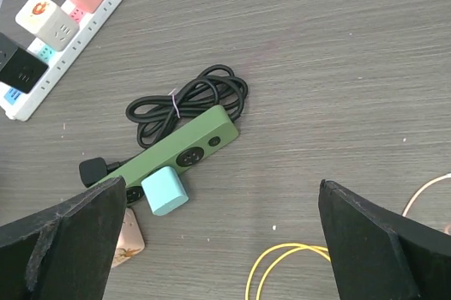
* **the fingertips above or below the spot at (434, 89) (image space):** Below.
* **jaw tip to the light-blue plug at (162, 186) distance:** 25 cm.
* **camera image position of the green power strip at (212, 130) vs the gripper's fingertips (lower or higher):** Higher.
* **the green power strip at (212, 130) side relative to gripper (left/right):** Left.
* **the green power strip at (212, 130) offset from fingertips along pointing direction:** 19 cm.
